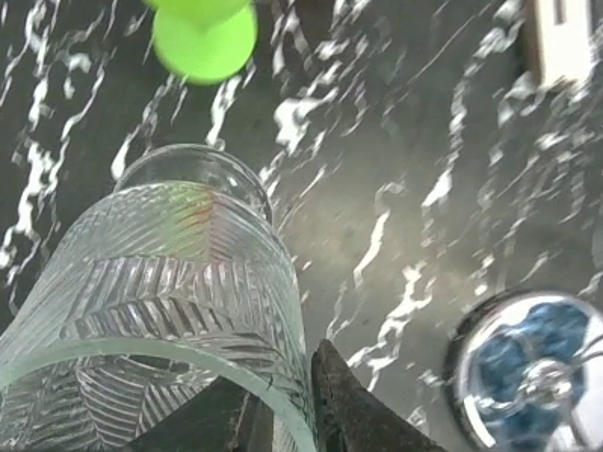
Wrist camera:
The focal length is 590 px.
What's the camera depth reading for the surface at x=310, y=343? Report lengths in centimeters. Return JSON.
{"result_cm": 44.3}
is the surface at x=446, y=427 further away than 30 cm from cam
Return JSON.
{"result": true}
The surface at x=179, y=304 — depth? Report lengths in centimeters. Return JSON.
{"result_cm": 10.8}
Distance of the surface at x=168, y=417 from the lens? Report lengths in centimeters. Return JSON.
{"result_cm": 9.2}
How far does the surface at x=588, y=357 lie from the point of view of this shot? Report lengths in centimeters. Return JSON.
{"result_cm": 44.6}
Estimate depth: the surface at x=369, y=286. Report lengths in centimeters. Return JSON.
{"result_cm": 45.2}
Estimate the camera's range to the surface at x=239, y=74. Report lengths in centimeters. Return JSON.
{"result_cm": 45.2}
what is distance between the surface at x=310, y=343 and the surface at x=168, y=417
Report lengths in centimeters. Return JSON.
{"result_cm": 35.7}
